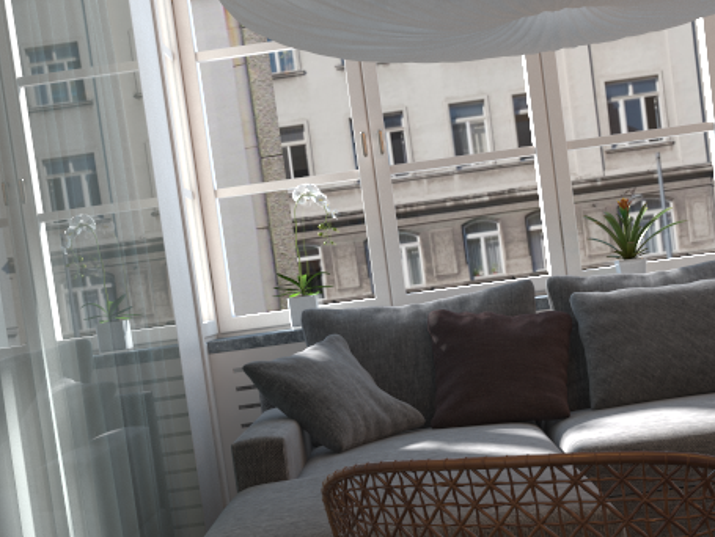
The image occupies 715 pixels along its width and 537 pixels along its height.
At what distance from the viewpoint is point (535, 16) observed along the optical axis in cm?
319

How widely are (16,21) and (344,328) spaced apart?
2.04m

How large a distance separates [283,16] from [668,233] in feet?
184

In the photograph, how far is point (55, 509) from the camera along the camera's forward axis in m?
2.75

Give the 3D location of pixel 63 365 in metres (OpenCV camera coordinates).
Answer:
(-0.63, 0.21, 2.99)

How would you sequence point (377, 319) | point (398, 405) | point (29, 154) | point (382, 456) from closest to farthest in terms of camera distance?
point (29, 154)
point (382, 456)
point (398, 405)
point (377, 319)

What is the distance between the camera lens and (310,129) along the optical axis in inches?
2482

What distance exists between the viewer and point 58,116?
3305mm

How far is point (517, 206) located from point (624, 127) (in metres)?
5.53

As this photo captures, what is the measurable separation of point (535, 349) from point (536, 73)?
4.31 ft

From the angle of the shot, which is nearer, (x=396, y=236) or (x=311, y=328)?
(x=311, y=328)

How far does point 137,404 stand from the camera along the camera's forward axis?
3713mm

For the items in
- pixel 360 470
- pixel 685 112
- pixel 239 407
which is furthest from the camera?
pixel 685 112

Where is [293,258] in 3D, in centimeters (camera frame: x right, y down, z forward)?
(-287, -43, 6231)

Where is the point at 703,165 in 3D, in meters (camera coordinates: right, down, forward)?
(14.04, -4.14, 56.99)

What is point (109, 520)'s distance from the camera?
319 centimetres

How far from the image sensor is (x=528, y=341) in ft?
15.2

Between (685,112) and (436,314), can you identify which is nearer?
(436,314)

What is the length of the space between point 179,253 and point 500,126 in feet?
184

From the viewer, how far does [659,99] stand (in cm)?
5770

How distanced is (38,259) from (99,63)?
1119 mm

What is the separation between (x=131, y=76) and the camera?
4.37 m

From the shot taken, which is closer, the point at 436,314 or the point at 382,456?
the point at 382,456
